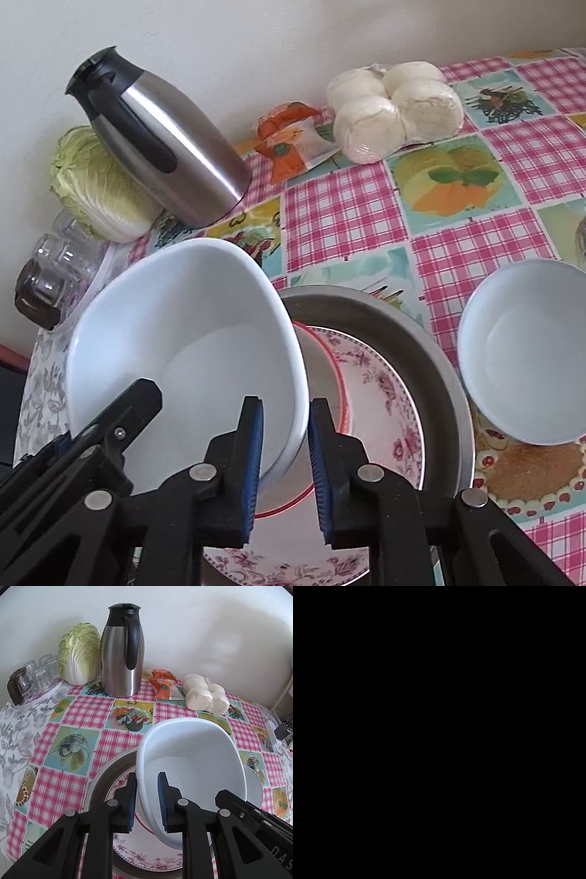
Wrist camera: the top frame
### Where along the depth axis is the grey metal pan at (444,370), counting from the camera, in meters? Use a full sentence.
In this image, the depth of the grey metal pan at (444,370) is roughly 0.172 meters.

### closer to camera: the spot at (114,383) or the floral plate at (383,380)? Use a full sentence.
The nearer to the camera, of the spot at (114,383) and the floral plate at (383,380), is the spot at (114,383).

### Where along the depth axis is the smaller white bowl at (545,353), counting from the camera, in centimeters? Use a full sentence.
The smaller white bowl at (545,353) is at a depth of 17.6 centimeters.

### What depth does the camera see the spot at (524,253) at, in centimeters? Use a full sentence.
Measured from the camera, the spot at (524,253) is 23.6 centimeters away.

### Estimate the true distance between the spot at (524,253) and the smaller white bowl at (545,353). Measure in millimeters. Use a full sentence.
The smaller white bowl at (545,353) lies at a distance from the spot at (524,253) of about 98 millimeters.

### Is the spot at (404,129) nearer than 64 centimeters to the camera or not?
Yes.

